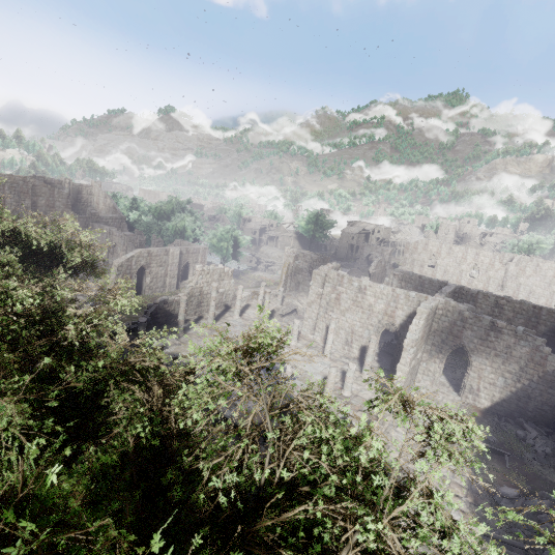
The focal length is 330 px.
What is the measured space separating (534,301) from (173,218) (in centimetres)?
6631

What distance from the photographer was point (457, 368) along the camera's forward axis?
3018 cm

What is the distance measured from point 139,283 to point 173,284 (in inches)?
167

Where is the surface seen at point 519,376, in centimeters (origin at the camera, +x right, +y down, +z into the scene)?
(1643, 668, 2241)

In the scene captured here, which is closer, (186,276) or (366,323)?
(366,323)

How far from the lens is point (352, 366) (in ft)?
75.1

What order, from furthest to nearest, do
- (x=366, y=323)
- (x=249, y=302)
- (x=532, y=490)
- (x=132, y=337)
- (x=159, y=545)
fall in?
(x=249, y=302), (x=366, y=323), (x=132, y=337), (x=532, y=490), (x=159, y=545)

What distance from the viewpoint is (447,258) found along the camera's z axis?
6850 centimetres

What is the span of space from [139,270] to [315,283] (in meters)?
23.4

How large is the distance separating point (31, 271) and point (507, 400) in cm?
2944

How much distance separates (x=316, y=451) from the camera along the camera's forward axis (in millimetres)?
5132

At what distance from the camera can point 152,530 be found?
3.68m

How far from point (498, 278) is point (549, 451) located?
170ft

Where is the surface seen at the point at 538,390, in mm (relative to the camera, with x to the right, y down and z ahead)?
(17323, 7469, 21865)

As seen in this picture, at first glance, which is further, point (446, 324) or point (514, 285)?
point (514, 285)

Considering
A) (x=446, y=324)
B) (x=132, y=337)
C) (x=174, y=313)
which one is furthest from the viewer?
(x=174, y=313)

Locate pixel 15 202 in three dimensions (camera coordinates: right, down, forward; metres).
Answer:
(-35.07, -10.13, 44.87)

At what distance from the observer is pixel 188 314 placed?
3197 cm

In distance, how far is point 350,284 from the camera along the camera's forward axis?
29.1 metres

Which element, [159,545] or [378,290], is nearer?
[159,545]

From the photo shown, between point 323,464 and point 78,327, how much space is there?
30.4ft

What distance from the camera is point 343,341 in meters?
30.1

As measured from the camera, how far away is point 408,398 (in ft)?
16.2
